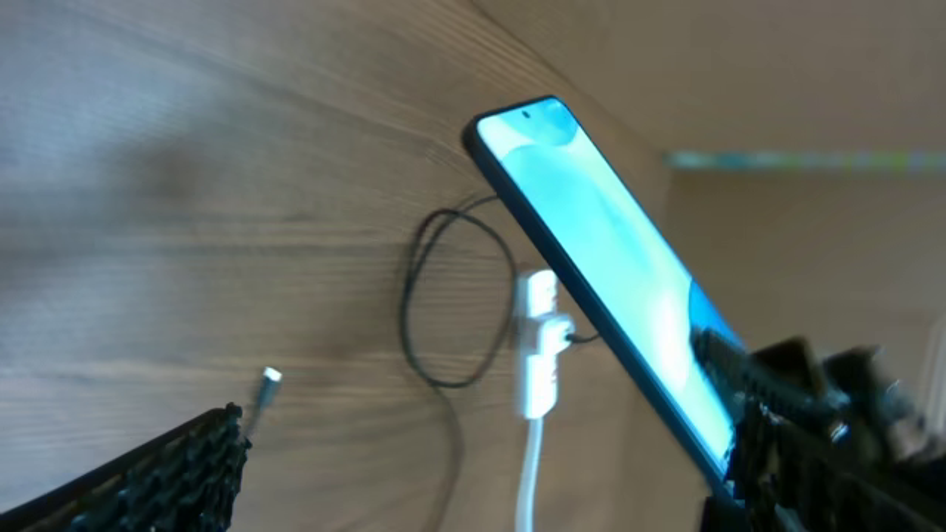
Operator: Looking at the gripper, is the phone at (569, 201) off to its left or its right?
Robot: right
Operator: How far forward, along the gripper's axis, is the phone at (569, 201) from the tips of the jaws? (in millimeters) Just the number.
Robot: 93
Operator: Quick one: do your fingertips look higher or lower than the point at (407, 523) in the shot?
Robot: higher
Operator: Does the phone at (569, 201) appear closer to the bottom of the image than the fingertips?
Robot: no
